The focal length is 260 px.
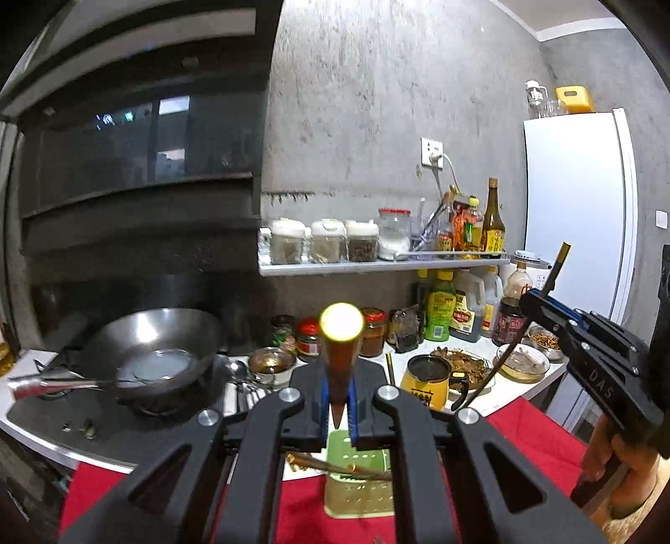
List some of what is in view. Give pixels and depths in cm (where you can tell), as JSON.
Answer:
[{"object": "gold cap", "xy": [342, 322], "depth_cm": 6.2}, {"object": "yellow mug", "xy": [426, 383], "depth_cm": 41.5}, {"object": "steel wok", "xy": [154, 356], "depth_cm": 50.8}, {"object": "red-covered table", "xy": [540, 439]}]

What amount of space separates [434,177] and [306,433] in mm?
841

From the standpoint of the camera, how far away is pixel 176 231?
0.548 m

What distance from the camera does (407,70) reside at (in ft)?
2.012

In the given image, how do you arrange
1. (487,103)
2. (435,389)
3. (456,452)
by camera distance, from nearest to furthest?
(456,452) → (435,389) → (487,103)

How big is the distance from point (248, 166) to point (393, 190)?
0.413 metres

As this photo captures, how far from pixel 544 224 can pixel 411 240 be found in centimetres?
70.1

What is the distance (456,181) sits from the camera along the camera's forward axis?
0.764m

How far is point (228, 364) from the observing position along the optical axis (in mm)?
623

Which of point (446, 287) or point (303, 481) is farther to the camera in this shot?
point (446, 287)

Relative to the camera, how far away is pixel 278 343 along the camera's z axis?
0.668 metres

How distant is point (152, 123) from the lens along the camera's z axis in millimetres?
423

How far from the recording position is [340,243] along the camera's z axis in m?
0.619

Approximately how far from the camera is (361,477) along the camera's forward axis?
22.7 cm

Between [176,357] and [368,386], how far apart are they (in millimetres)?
606

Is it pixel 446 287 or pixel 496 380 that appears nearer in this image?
pixel 496 380

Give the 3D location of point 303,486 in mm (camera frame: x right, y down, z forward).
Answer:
(-49, 326, 313)

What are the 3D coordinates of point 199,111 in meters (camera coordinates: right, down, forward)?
(-0.321, -0.408, 0.454)
